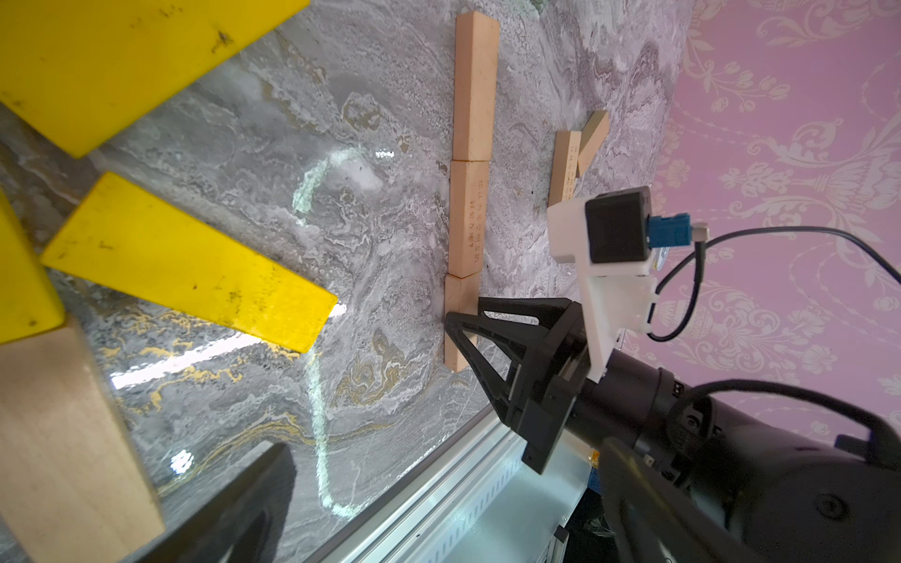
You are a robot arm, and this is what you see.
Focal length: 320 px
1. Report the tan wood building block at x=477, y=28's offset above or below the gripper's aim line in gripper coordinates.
up 12.5 cm
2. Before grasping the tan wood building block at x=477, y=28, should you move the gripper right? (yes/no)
yes
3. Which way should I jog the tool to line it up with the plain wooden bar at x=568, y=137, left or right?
right
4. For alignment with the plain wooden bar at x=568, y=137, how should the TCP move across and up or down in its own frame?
right 11.3 cm and up 6.3 cm
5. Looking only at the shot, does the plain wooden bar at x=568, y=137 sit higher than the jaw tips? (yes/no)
yes
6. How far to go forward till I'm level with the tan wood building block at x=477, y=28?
about 15.7 cm
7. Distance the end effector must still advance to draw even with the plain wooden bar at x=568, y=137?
about 25.5 cm
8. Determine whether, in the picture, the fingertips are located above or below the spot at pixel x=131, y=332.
below
